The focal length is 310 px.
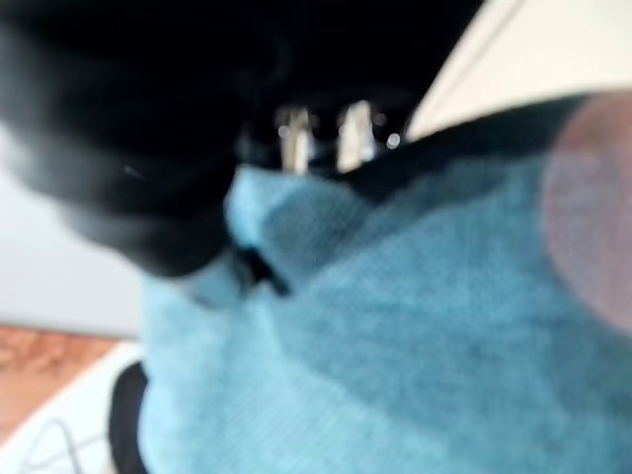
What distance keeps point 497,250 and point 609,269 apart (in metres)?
0.030

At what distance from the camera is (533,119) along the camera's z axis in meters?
0.080

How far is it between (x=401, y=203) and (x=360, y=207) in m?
0.010

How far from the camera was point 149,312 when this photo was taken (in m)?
0.101

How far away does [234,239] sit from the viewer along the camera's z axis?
0.084 metres

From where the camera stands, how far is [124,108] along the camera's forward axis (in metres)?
0.047

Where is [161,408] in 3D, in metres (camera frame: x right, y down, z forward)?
(-0.044, 0.050, 0.100)

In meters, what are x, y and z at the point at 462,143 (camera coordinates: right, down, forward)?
(0.040, -0.027, 0.078)

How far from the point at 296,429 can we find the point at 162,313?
0.054 meters

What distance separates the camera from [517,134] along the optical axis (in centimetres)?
7.8

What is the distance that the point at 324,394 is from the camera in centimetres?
8.6

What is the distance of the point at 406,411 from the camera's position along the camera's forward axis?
0.269 feet

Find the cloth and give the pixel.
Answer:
(395, 327)

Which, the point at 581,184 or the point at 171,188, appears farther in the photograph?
the point at 581,184

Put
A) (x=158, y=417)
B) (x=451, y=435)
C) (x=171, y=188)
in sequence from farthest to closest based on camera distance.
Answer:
(x=158, y=417)
(x=451, y=435)
(x=171, y=188)

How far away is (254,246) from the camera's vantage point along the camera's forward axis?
0.292ft

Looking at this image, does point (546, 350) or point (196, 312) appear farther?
point (196, 312)

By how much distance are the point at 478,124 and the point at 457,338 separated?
0.054m
